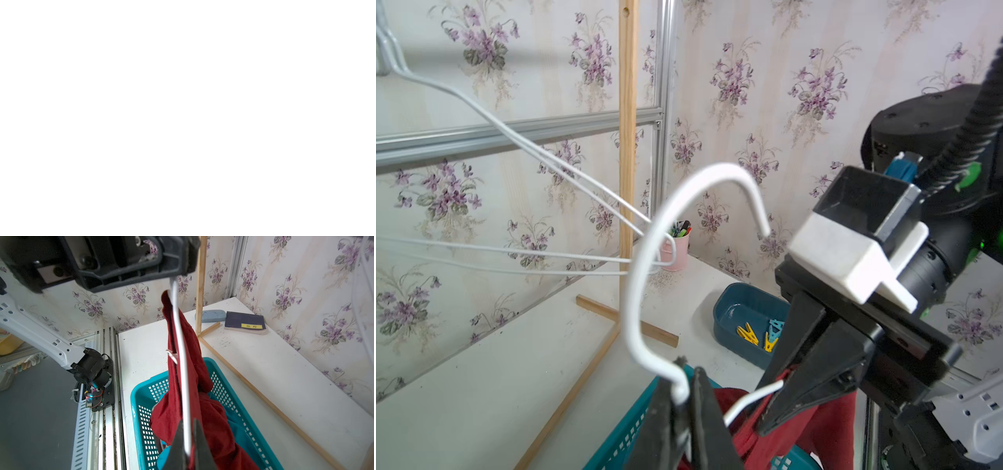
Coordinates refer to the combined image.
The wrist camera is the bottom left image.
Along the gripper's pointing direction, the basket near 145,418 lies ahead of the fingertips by 18.1 centimeters.
